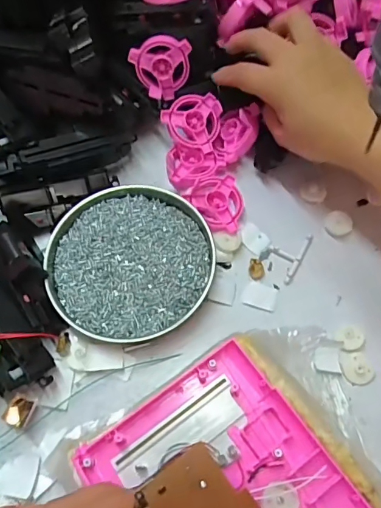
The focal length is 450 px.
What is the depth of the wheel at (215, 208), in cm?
39.6
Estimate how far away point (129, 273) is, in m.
0.363
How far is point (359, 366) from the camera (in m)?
0.340
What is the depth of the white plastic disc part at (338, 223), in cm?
39.6
